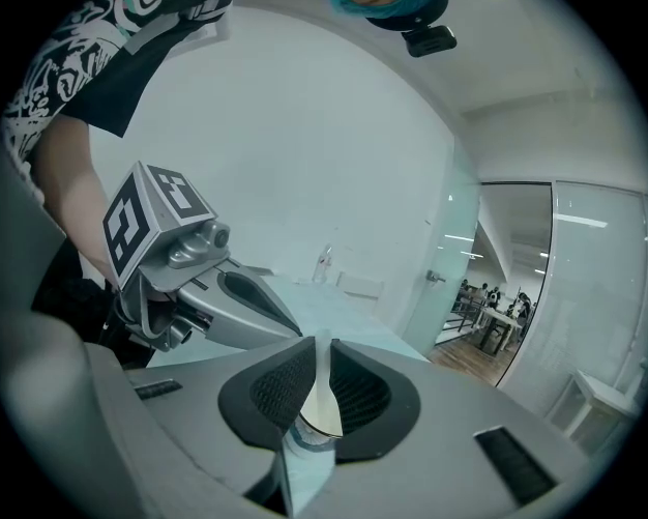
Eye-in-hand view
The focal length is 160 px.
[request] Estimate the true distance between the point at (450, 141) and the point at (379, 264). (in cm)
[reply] 145.1 cm
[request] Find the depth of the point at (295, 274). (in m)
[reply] 0.783 m
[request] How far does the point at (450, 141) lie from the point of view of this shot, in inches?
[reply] 40.9 in
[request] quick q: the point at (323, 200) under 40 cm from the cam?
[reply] no
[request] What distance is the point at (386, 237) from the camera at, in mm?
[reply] 947 mm
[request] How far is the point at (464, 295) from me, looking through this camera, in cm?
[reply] 279.2 cm
